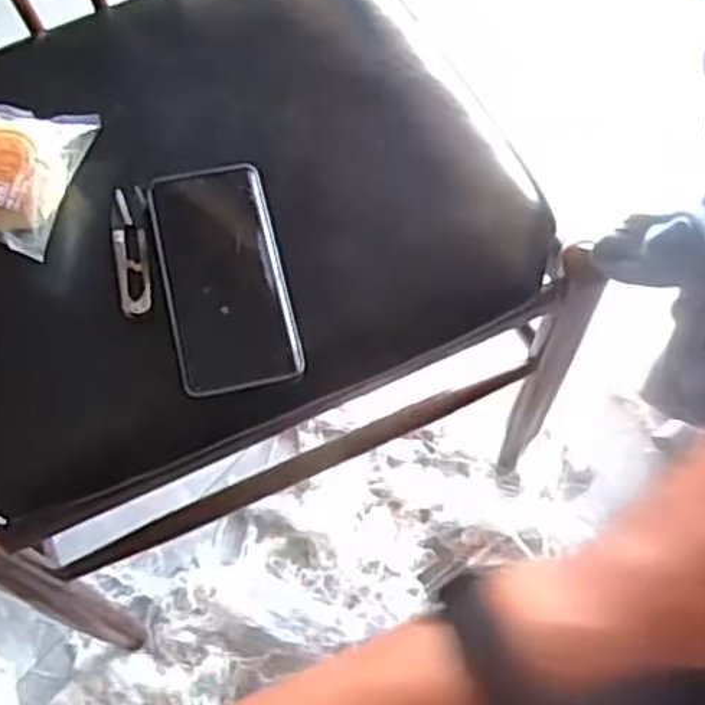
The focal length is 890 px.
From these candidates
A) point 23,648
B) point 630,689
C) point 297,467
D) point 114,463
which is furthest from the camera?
point 23,648

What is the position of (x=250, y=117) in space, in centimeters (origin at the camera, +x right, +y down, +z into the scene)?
(-7.1, -16.3, 62.1)

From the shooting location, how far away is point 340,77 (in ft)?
2.109

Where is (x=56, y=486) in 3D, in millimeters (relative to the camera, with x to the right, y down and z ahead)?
(-196, 89, 590)

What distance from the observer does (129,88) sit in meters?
0.642

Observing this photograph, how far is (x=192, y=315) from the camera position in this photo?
1.839 ft

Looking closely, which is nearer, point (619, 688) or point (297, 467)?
point (619, 688)

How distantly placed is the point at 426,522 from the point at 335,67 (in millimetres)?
477

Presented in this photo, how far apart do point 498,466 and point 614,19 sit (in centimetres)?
62.1

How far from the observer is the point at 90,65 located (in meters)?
0.664

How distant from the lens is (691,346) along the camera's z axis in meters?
0.521

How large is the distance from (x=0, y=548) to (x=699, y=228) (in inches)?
17.79

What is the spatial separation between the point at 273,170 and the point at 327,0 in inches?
6.92

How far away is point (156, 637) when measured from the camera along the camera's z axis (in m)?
0.868

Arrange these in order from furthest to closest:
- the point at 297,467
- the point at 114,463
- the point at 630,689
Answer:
the point at 297,467, the point at 114,463, the point at 630,689

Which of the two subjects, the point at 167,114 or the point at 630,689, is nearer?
the point at 630,689

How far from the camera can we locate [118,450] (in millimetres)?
601

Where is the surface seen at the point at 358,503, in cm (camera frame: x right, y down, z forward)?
(0.6, 15.8, 92.6)

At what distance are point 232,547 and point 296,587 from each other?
85mm

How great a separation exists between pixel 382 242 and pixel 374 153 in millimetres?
73

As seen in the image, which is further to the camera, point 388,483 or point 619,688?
point 388,483

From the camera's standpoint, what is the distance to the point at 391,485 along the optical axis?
939mm

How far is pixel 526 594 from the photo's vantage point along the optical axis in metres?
0.294
